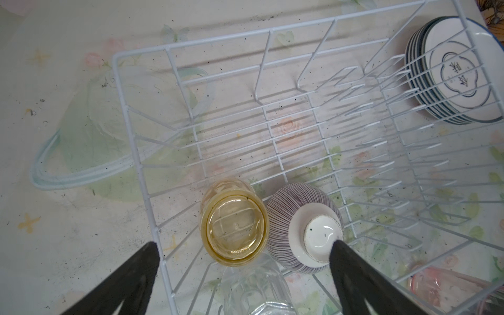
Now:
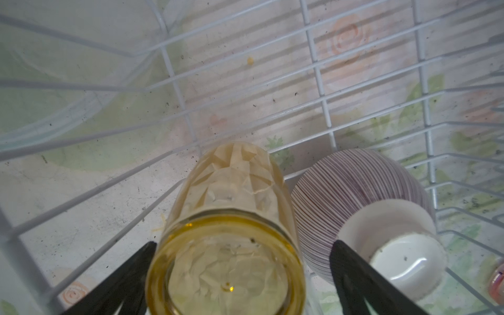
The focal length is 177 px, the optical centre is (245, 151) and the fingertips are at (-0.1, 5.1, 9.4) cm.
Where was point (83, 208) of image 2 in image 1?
[111, 232]
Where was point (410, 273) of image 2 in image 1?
[327, 243]
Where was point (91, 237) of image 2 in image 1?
[111, 258]
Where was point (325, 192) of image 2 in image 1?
[282, 203]
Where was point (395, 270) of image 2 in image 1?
[320, 242]
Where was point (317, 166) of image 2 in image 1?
[278, 192]
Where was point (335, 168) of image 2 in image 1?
[287, 191]
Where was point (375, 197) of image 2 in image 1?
[306, 202]
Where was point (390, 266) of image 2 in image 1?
[317, 239]
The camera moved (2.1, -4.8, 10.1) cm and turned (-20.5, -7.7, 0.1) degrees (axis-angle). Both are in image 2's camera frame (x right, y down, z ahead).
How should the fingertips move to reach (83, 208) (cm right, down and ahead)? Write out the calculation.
Same point in image 1: (111, 232)
Lens distortion: small
Corrected for the turn = (111, 232) rotated by (20.5, 7.7, -0.1) degrees = (154, 160)
Disparity in x = 154 - 83 = 71 px
Pixels from centre = 154 - 245 = -91 px
Depth = (focal length * move right - pixels from centre * move ahead) / disparity = (177 * 2.1 - (-91) * 10.1) / 71 = (371.7 - (-919.1)) / 71 = 1290.8 / 71 = 18.2 cm
Right of the camera ≈ -16.7 cm
Down from the camera ≈ 5.5 cm
Offset = (right, down, depth) - fingertips = (-16.7, 5.5, 18.2) - (-0.1, 5.1, 9.4) = (-16.6, 0.4, 8.8) cm
Would the fingertips close on that exact spot? no
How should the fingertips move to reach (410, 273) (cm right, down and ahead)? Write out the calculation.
Same point in image 1: (327, 243)
Lens distortion: small
Corrected for the turn = (327, 243) rotated by (20.5, 7.7, -0.1) degrees = (347, 176)
Disparity in y = 176 - 273 = -97 px
Pixels from centre = 176 - 151 = 25 px
Depth = (focal length * move down - pixels from centre * move ahead) / disparity = (177 * (-4.8) - 25 * 10.1) / (-97) = (-849.6 - 252.5) / (-97) = -1102.1 / (-97) = 11.4 cm
Right of the camera ≈ 10.7 cm
Down from the camera ≈ 7.4 cm
Offset = (right, down, depth) - fingertips = (10.7, 7.4, 11.4) - (-0.1, 5.1, 9.4) = (10.8, 2.3, 2.0) cm
Would the fingertips close on that exact spot? no
